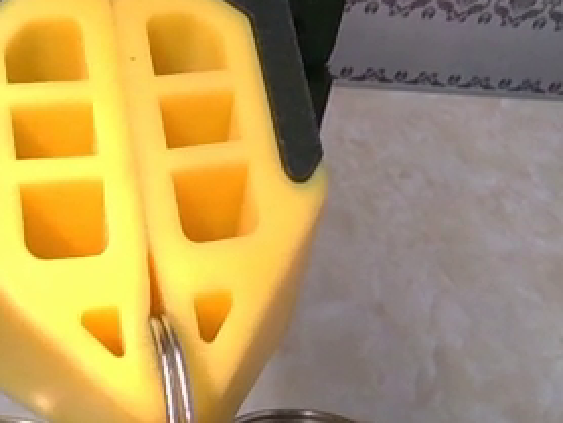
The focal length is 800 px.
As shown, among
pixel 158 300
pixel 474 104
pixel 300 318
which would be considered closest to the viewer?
pixel 158 300

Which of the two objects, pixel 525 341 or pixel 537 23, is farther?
pixel 537 23

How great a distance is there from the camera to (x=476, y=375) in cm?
56.5

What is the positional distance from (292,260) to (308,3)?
6.9 cm

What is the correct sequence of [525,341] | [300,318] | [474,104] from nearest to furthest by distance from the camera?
1. [300,318]
2. [525,341]
3. [474,104]

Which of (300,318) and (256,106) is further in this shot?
(300,318)

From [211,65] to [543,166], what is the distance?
667 mm

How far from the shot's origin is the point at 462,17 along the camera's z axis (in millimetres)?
800

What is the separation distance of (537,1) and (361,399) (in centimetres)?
46.9

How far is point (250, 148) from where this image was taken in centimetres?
10.4

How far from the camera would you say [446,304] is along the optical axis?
60.0 centimetres

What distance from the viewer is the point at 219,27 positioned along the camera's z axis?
11.0 cm

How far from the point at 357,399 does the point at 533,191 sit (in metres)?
0.284

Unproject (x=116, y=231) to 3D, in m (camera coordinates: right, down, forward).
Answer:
(-0.020, 0.002, 0.095)

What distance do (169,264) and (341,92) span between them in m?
0.655

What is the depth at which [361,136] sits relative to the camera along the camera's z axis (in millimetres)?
703

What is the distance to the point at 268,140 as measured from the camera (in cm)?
10.5

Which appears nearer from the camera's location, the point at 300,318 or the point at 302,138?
the point at 302,138

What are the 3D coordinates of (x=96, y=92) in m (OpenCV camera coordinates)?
(-0.024, -0.016, 0.101)

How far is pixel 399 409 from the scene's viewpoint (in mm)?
530

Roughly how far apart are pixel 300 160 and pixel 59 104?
32 mm

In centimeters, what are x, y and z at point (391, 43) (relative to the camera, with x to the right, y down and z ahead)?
(10.8, -16.8, 80.7)

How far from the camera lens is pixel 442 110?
755 millimetres
